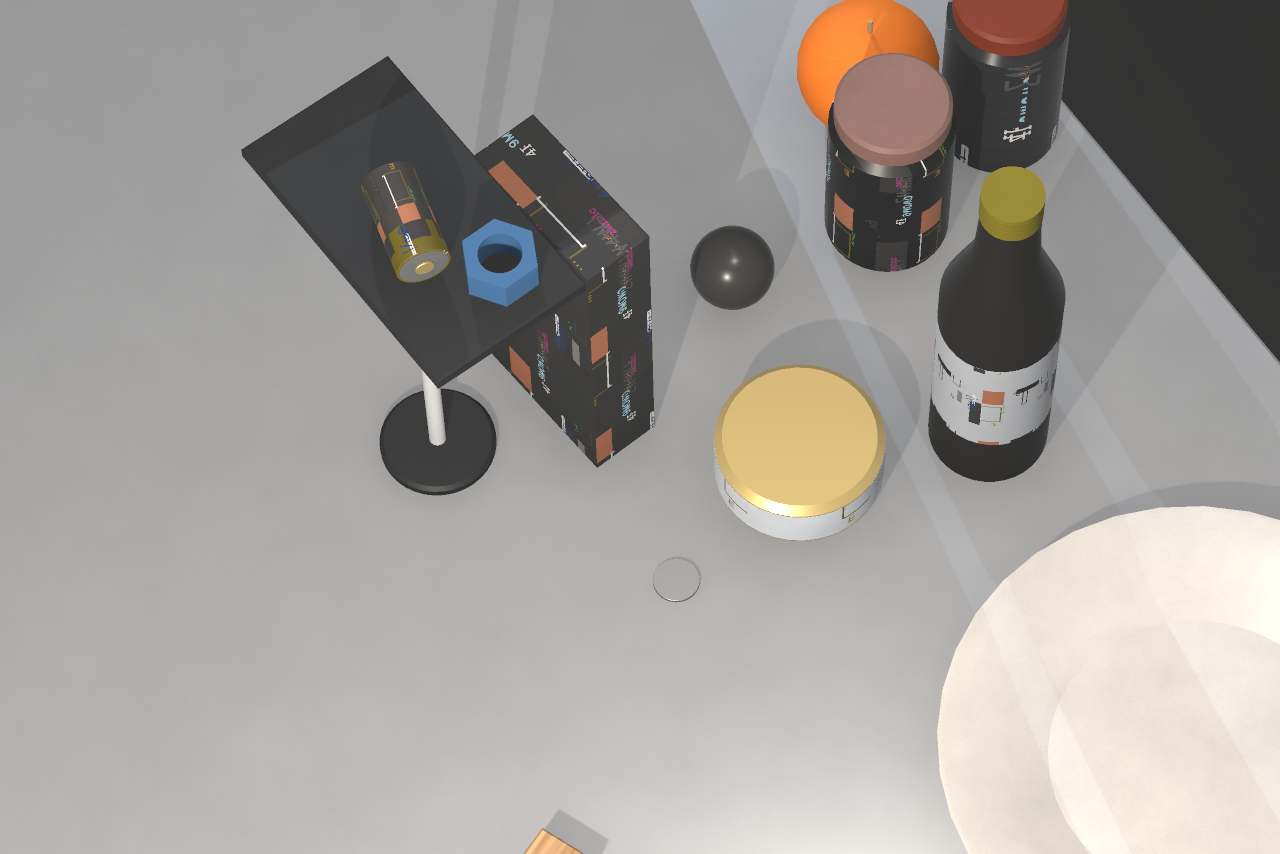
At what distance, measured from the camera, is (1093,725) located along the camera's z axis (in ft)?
7.50

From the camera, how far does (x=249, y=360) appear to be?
2.39m

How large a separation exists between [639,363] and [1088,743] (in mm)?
285

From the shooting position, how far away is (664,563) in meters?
2.33

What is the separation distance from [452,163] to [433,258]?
0.06 m

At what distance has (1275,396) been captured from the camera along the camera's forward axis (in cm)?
237.3

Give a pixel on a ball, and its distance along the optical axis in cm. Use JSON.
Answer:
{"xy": [732, 267], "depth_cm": 236.6}

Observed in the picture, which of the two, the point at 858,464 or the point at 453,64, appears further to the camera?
the point at 453,64

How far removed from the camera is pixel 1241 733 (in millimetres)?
2283

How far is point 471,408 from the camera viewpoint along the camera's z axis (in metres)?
2.37

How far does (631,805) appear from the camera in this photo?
2.27 metres

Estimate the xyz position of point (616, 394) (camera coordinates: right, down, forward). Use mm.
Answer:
(-12, -16, 2309)

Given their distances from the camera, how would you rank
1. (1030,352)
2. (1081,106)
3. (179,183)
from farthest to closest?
1. (1081,106)
2. (179,183)
3. (1030,352)

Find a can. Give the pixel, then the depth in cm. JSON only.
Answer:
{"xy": [799, 452], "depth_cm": 232.3}

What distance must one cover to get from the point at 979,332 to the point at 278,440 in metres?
0.37

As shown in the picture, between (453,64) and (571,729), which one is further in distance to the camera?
(453,64)

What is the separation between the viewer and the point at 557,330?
227.5 centimetres

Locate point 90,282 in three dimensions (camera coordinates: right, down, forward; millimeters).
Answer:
(-281, -74, 2414)

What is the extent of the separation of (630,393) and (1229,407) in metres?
0.30
